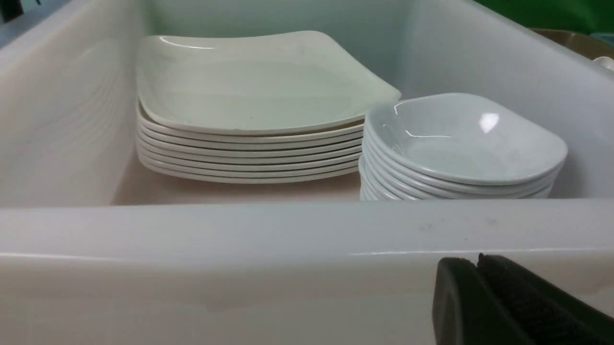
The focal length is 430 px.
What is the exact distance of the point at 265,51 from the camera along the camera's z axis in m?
0.545

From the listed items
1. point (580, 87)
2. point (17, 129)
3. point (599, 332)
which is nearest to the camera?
point (599, 332)

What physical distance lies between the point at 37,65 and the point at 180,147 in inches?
4.38

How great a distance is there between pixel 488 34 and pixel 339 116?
0.513 ft

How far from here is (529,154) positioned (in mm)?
319

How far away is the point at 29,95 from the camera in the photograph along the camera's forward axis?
26.5 centimetres

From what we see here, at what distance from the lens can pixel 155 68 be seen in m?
0.480

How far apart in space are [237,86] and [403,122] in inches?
8.35

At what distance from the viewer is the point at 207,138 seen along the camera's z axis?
349 mm

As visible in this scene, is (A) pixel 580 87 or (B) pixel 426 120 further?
(B) pixel 426 120

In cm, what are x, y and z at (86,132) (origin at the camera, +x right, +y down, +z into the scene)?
(-17.5, -3.5, 34.2)

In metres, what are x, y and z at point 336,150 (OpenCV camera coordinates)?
(0.024, -0.025, 0.383)

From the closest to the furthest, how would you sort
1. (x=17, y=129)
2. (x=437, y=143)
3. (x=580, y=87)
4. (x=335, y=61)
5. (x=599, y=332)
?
(x=599, y=332) < (x=17, y=129) < (x=580, y=87) < (x=437, y=143) < (x=335, y=61)

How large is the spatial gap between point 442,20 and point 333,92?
0.485 ft

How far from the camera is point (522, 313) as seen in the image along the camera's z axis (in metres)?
0.093

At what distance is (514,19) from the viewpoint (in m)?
0.621

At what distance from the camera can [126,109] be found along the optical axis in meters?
0.434

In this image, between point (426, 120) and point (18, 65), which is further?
point (426, 120)

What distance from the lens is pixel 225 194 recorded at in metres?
0.396

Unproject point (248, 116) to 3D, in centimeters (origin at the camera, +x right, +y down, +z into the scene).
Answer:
(-6.0, -6.1, 42.6)

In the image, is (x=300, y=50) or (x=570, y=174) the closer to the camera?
(x=570, y=174)

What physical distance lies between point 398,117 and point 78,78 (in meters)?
0.256

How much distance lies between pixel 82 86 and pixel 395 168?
25.0 centimetres
